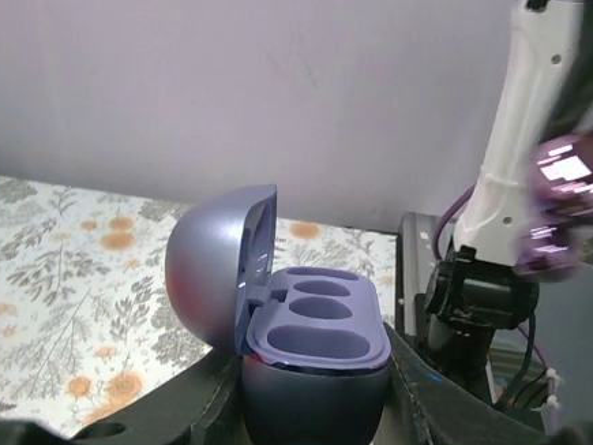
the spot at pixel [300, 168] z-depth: 29.9 inches
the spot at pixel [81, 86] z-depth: 29.5 inches
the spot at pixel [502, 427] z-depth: 2.8 inches
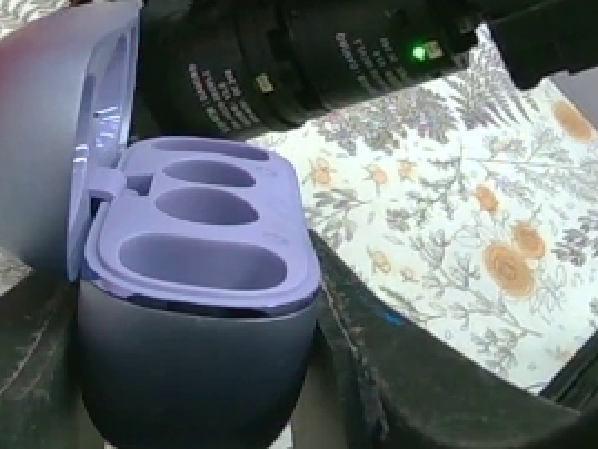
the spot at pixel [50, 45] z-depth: 3.9 inches
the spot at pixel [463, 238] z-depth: 22.8 inches
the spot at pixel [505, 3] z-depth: 10.1 inches
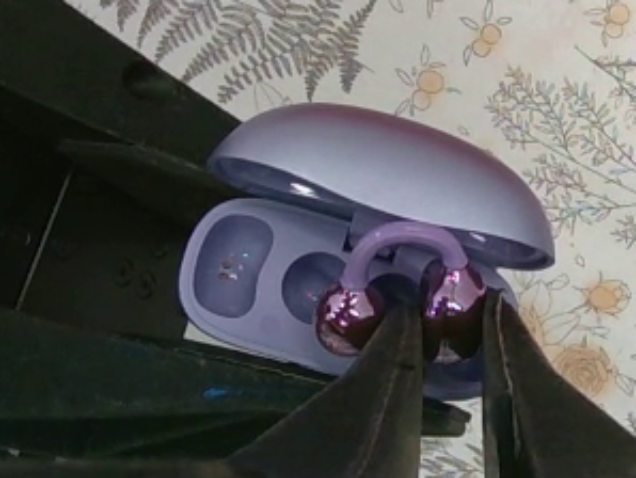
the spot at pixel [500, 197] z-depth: 5.5 inches
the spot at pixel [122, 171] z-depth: 7.1 inches
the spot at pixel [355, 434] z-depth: 3.5 inches
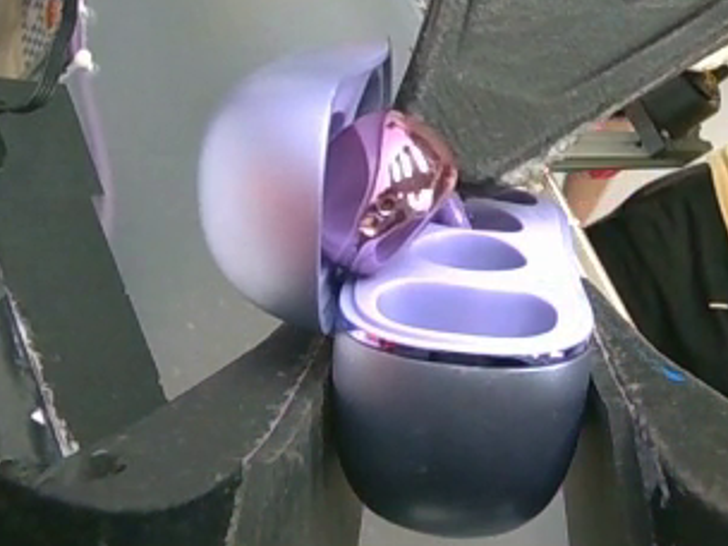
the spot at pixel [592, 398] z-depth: 3.9 inches
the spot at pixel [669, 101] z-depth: 37.1 inches
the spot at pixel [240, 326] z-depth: 19.3 inches
